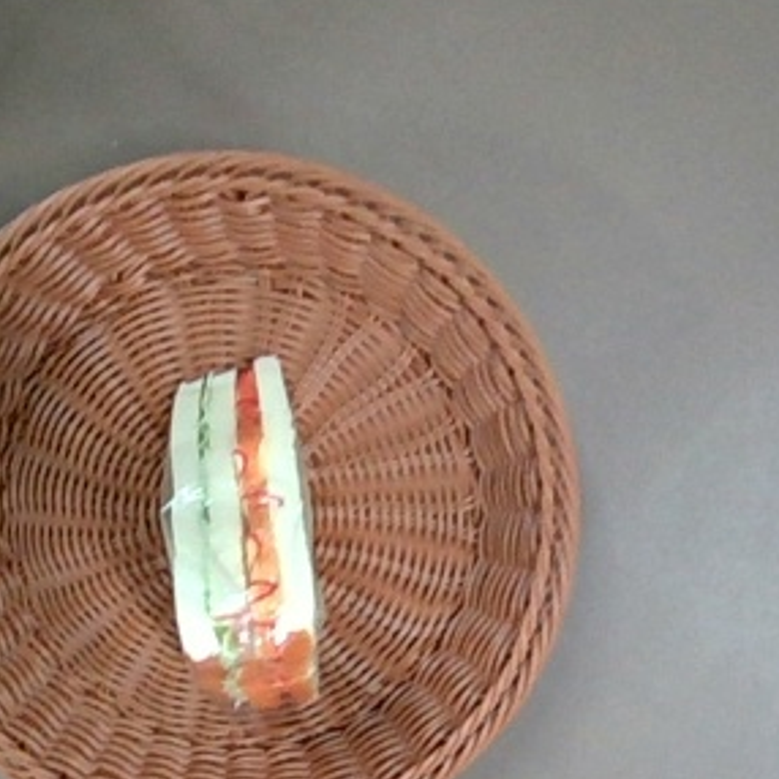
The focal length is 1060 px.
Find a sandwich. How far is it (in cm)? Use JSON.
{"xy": [243, 537], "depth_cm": 38.5}
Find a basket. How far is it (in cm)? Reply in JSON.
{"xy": [428, 423], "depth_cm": 46.6}
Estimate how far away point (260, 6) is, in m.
0.46
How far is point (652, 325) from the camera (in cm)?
46.6
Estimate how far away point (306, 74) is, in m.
0.47
